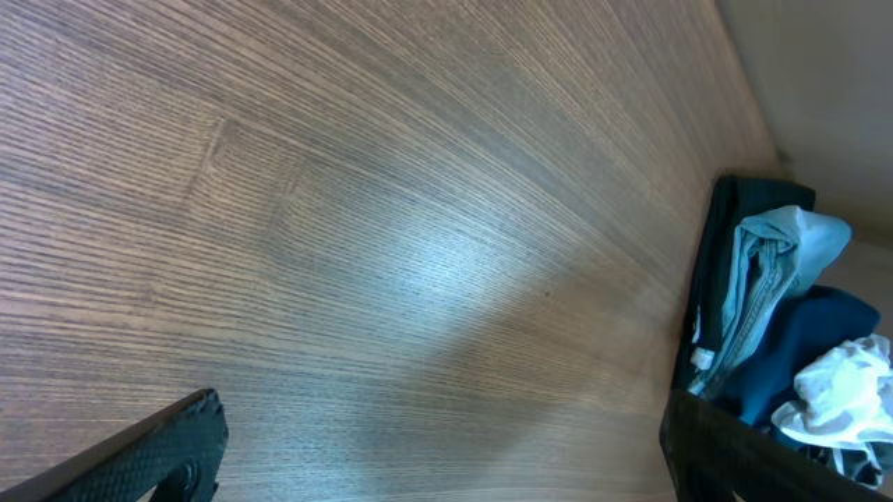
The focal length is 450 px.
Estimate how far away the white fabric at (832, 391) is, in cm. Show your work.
True size ≈ 10.6 cm
Edges: (832, 349), (832, 446)
Apparent size = 446 - 349 = 97 px
Depth = focal length × true size / apparent size = 450 × 10.6 / 97 = 49.2 cm
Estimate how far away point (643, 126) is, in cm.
37.4
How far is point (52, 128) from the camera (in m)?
0.150
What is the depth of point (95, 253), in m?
0.167
